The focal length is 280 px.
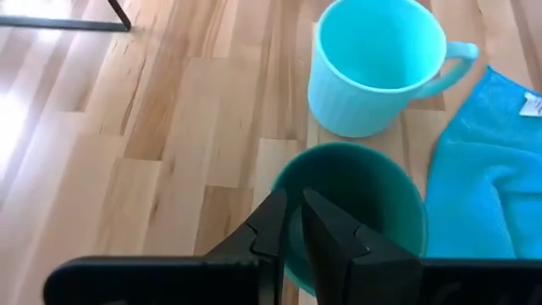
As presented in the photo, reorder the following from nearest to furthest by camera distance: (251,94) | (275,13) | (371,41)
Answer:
(371,41), (251,94), (275,13)

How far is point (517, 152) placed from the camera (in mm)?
227

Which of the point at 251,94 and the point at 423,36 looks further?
the point at 251,94

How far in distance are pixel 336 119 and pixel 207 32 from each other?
18.1 centimetres

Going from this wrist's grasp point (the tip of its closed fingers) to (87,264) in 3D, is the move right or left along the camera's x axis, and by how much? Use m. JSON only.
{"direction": "left", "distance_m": 0.033}

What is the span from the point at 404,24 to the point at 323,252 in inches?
7.36

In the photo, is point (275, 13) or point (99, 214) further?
point (275, 13)

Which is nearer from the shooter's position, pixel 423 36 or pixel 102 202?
pixel 423 36

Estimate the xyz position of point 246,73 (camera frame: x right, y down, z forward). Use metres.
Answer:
(-0.027, -0.084, 0.283)

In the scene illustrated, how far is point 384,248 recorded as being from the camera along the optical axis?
0.201ft

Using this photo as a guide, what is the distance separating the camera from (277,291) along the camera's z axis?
6.3cm

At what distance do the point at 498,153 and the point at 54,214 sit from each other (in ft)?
1.264

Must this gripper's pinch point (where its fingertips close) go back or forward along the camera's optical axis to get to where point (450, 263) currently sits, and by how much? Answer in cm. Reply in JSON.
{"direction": "back", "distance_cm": 7.4}

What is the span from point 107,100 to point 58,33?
0.115 meters

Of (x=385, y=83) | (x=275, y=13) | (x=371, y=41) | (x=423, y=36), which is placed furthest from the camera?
(x=275, y=13)

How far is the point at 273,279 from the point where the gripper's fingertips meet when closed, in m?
0.056

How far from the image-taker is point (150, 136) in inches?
10.27

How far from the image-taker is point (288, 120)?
0.864 ft

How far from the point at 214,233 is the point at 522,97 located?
31.6 centimetres

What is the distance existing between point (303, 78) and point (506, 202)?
206 millimetres

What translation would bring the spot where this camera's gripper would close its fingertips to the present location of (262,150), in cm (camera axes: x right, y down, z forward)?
(-2.0, -2.3, 14.4)

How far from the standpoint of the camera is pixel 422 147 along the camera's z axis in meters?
0.251

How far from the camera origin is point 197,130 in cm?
26.2

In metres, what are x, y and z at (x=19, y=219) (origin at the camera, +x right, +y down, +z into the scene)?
(-0.221, 0.056, 0.237)

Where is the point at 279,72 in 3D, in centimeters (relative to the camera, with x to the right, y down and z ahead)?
(0.7, -8.5, 28.2)

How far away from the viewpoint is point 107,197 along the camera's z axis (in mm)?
242

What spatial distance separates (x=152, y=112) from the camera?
10.63 inches
